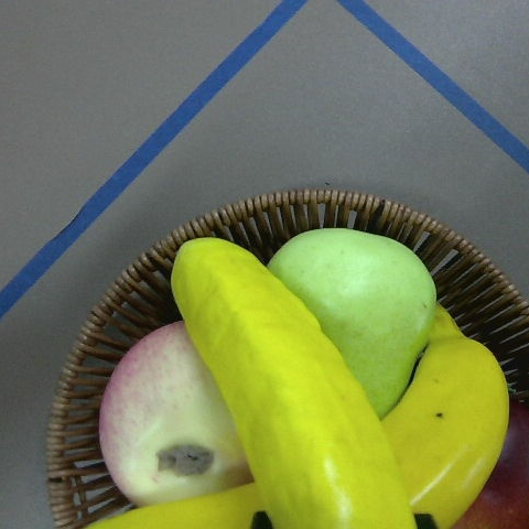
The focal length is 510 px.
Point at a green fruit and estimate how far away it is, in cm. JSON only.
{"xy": [368, 289], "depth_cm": 19.7}
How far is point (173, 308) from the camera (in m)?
0.244
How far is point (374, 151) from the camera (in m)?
0.275
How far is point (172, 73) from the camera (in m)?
0.273
